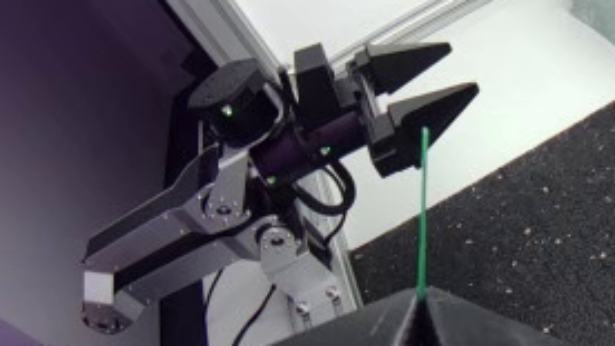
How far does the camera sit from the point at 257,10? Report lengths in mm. Somewhere near 793 mm.
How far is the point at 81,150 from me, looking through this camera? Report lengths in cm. The camera is 191.2 cm from the point at 81,150.
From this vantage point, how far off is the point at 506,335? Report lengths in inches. Approximately 2.6 in.
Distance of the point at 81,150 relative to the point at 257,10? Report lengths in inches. Approximately 55.5 in.
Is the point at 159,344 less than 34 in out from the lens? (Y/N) N
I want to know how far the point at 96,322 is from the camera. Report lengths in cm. 55.9 cm or so.
